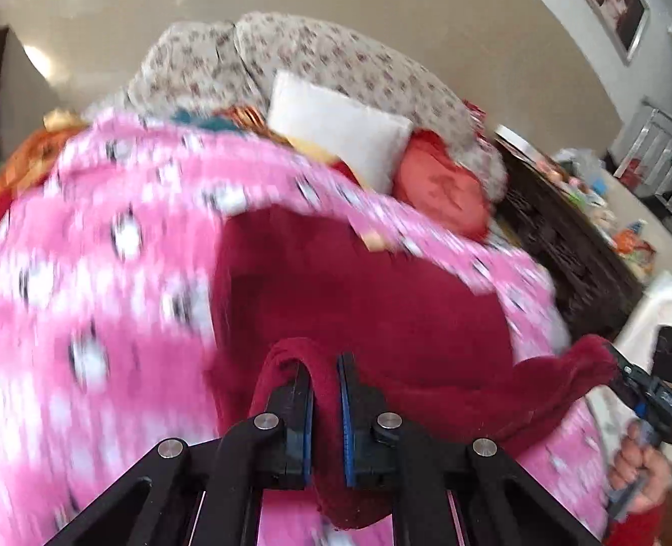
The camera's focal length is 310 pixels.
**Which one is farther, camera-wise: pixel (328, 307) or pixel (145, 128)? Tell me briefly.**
Comparing pixel (328, 307) with pixel (145, 128), the object at greater depth is pixel (145, 128).

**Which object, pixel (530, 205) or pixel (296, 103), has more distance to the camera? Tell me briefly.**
Comparing pixel (296, 103) and pixel (530, 205), the more distant object is pixel (530, 205).

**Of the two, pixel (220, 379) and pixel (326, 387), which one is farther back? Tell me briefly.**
Of pixel (220, 379) and pixel (326, 387), the one with the larger depth is pixel (220, 379).

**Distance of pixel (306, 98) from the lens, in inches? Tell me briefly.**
The distance between the lens and pixel (306, 98) is 28.6 in.

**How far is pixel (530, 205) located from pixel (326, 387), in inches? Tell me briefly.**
The real-world distance between pixel (530, 205) and pixel (326, 387) is approximately 55.6 in.

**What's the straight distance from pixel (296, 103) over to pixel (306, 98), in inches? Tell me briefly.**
Straight-line distance, pixel (296, 103) to pixel (306, 98): 1.4 in.

